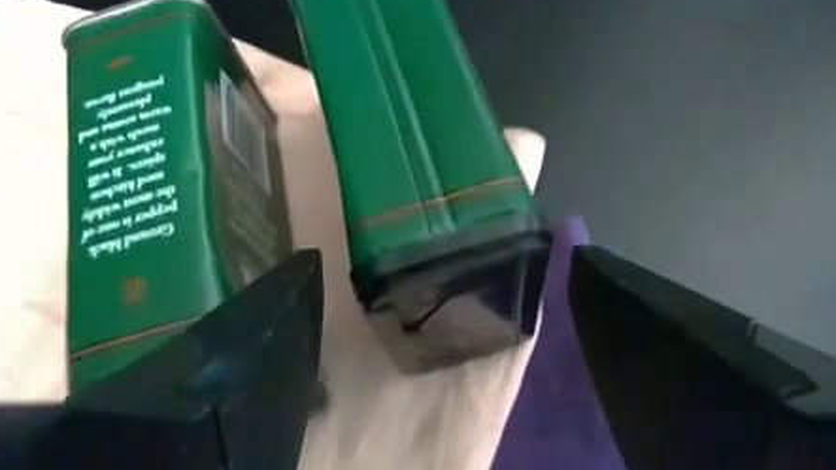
In a left-right flipped copy of this image, is the gripper to the left or right of the green packet located at (180, 227)?
=> left
Which way should the green packet located at (180, 227) slide to get farther from the centre of the photo, left or right?
=> left
